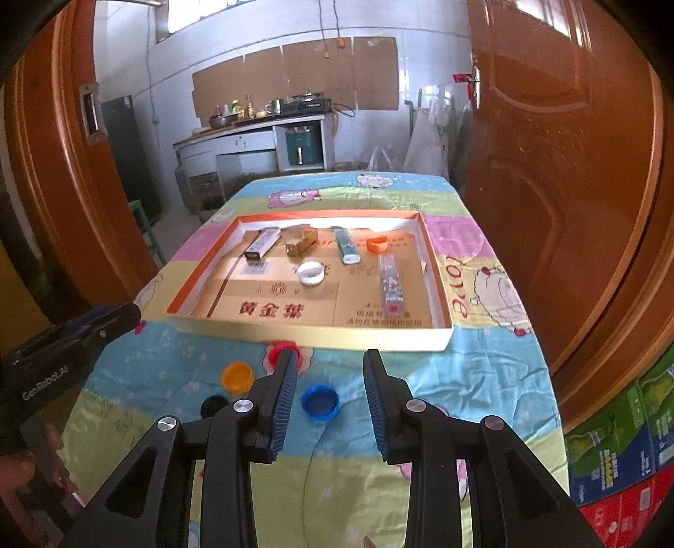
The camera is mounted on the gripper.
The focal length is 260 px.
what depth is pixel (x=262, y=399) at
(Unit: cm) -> Seen from the camera, pixel (x=262, y=399) lies at a depth of 8.3 cm.
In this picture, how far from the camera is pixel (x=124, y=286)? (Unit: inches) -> The camera is separated from pixel (x=124, y=286) by 12.1 in.
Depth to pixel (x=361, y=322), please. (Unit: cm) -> The camera is separated from pixel (x=361, y=322) by 26.3 cm.
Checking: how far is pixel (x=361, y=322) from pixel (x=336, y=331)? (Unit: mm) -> distance from pixel (x=361, y=322) to pixel (x=336, y=331) is roughly 49 mm
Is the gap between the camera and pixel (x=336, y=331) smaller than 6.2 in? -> No.
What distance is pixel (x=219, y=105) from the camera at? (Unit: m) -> Measured from the camera, pixel (x=219, y=105) is 1.730 m away.
